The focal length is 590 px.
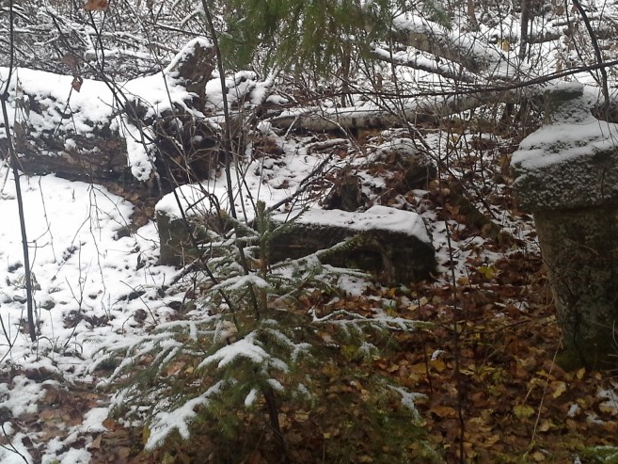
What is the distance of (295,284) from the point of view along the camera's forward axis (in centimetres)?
263

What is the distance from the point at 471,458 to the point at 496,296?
1433 millimetres

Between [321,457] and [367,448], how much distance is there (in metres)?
0.21

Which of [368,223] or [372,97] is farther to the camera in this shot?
[372,97]

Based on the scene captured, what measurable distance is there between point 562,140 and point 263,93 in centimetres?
313

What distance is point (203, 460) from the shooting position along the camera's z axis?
8.98 ft

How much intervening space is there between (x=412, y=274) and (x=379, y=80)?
153 cm

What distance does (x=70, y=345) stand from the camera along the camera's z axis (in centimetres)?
379

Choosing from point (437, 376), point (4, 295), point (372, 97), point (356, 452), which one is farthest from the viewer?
point (372, 97)

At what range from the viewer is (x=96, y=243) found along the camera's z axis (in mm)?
4606

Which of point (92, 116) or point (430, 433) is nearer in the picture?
point (430, 433)

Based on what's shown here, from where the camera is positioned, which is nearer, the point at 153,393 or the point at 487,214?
the point at 153,393

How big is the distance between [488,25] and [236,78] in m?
3.31

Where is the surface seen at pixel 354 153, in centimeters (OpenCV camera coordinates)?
(40, -70, 530)

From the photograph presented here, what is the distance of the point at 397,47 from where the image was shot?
5332 mm

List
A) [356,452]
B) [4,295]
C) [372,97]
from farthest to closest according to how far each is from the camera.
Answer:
[372,97]
[4,295]
[356,452]

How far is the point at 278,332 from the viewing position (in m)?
2.40

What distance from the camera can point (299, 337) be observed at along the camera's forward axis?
2.57 metres

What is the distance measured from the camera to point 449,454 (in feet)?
9.27

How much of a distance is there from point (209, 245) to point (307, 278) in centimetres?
53

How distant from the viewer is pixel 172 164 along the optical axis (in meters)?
5.17

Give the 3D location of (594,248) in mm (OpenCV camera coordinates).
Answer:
(1357, 70, 2919)

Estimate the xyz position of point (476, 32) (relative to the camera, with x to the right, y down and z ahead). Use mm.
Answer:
(1554, -1857, 5461)
